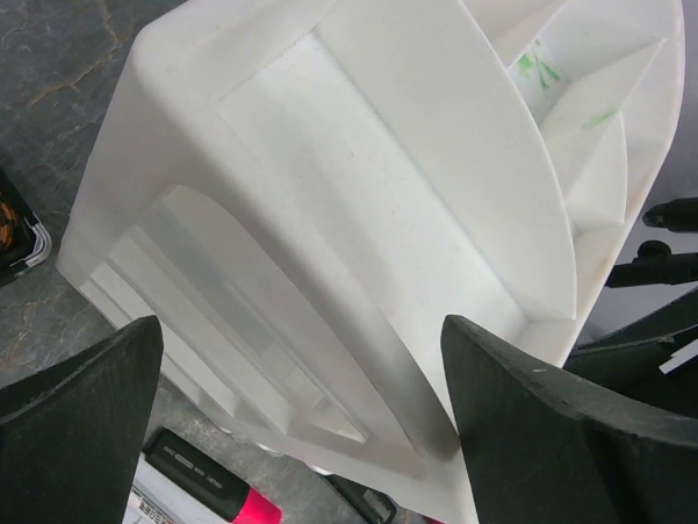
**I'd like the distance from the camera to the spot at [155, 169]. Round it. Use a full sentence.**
The distance from the camera to the spot at [155, 169] is 0.11 m.

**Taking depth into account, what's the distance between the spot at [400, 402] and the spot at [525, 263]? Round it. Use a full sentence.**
Between the spot at [400, 402] and the spot at [525, 263], the distance is 0.11 m.

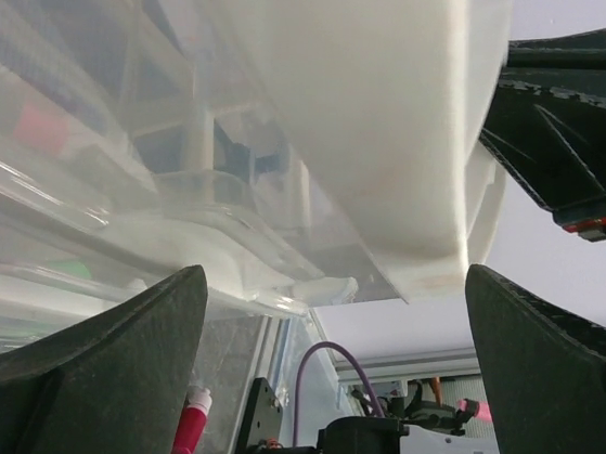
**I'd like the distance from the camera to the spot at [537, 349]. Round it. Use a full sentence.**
The distance from the camera to the spot at [537, 349] is 0.09 m.

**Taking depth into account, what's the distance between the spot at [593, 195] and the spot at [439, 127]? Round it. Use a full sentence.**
Between the spot at [593, 195] and the spot at [439, 127], the distance is 0.13 m.

